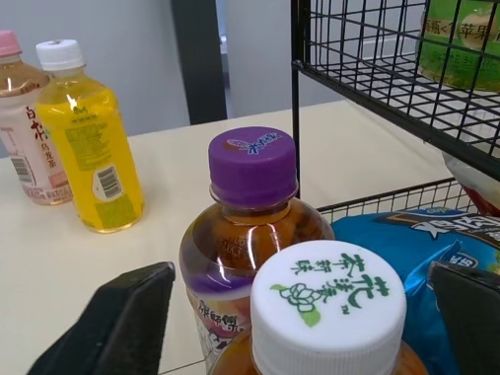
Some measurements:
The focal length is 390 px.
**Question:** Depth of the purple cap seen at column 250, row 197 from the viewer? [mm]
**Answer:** 123 mm

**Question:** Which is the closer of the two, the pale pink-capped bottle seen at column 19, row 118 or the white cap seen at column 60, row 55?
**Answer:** The white cap

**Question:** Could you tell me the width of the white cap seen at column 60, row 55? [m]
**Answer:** 0.029 m

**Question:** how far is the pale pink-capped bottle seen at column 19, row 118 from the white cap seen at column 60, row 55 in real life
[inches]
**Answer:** 3.8 in

